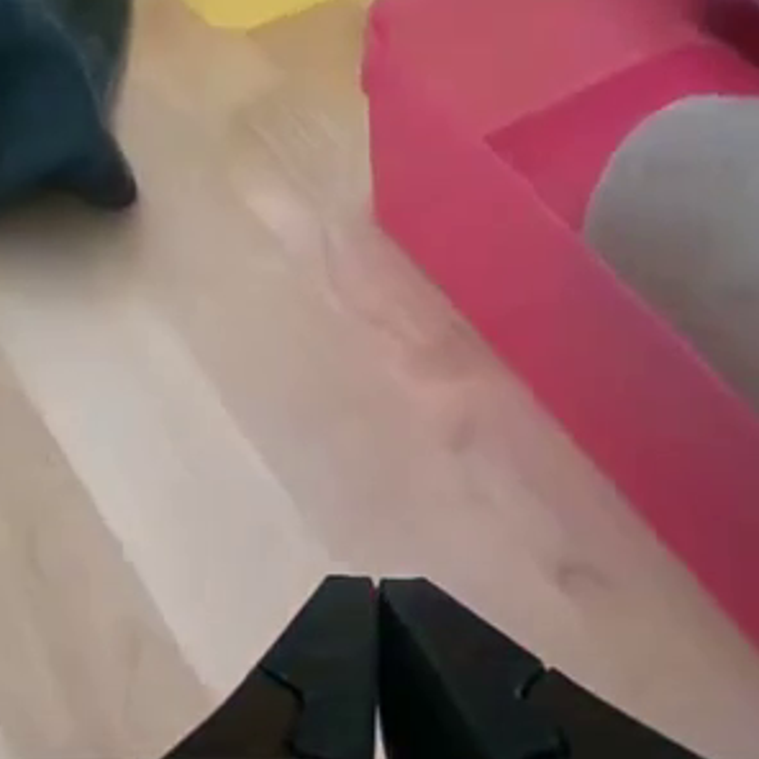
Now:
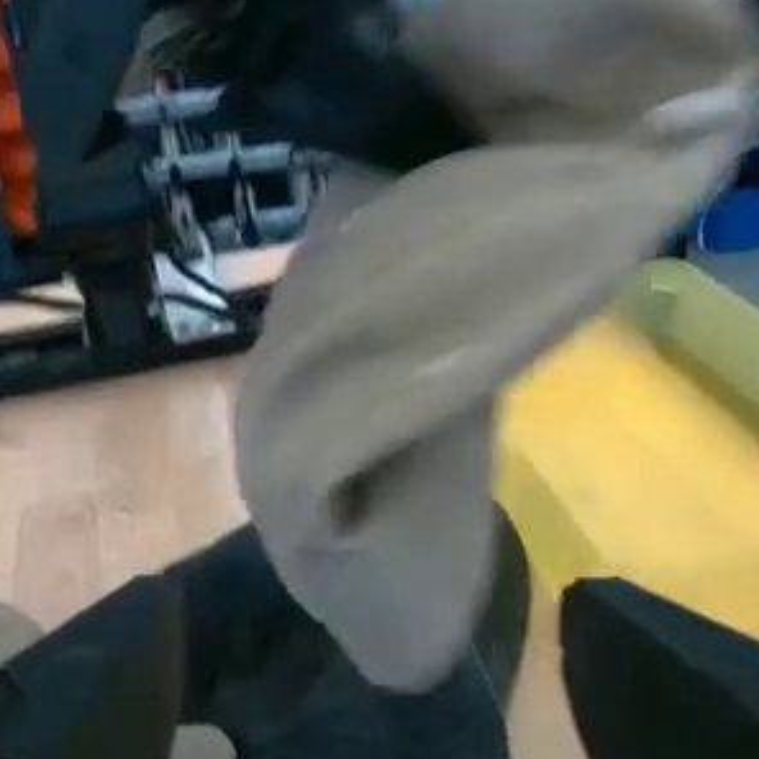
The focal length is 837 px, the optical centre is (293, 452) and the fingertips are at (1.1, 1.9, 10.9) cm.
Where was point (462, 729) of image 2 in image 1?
[15, 68]
